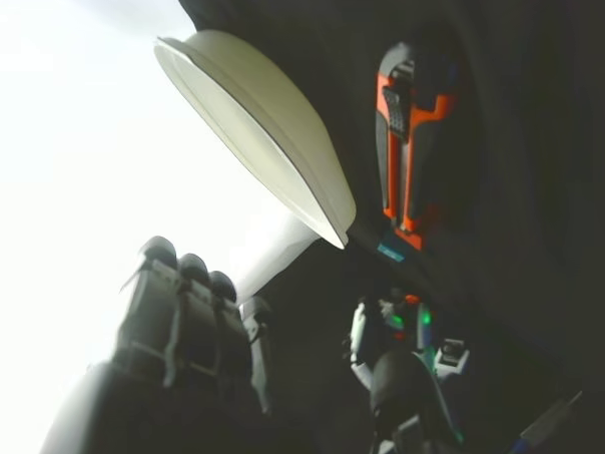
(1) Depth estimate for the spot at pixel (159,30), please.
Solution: 14.9 inches
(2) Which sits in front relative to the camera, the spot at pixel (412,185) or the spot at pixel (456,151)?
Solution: the spot at pixel (456,151)
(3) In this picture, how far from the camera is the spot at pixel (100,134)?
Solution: 17.2 inches
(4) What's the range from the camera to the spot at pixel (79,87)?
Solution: 15.7 inches
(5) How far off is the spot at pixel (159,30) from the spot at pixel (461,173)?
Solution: 13.9 inches
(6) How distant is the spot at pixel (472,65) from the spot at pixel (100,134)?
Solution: 17.4 inches
